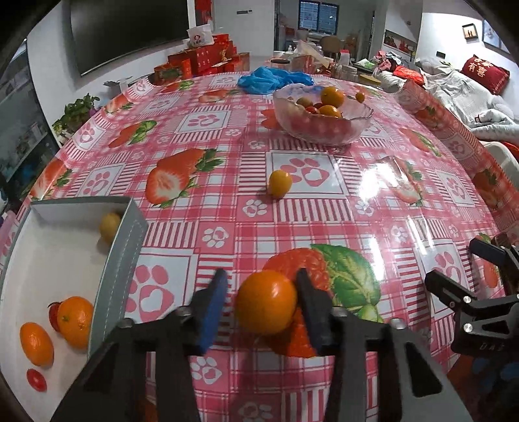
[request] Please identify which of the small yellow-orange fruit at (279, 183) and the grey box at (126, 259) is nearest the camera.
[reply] the grey box
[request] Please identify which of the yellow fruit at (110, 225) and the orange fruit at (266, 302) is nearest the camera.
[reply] the orange fruit
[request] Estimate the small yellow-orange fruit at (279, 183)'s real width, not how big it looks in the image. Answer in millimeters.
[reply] roughly 19 mm
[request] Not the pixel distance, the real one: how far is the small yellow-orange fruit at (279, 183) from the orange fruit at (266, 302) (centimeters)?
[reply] roughly 10.0 cm
